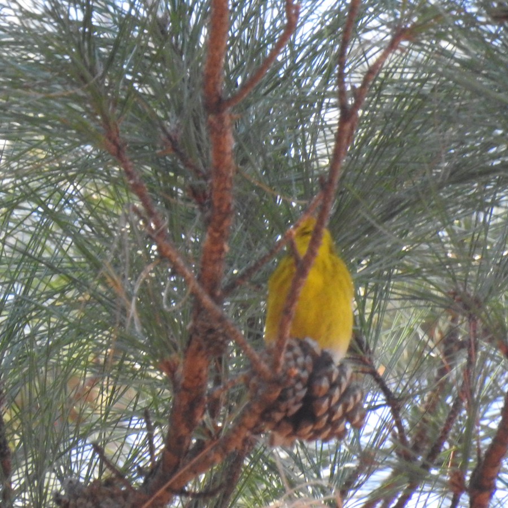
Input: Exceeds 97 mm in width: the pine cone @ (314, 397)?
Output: No
